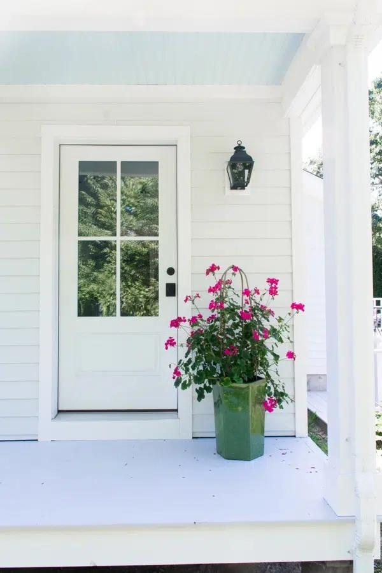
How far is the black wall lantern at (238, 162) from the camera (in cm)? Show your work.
Endpoints: (241, 141), (230, 189)
True size ≈ 31.2 cm
Size in the image = sqrt((241 - 230)^2 + (189 - 141)^2) = 49 px
Focal length ≈ 410 px
Depth = focal length * true size / size in the image = 410 * 31.2 / 49 = 261.1 cm
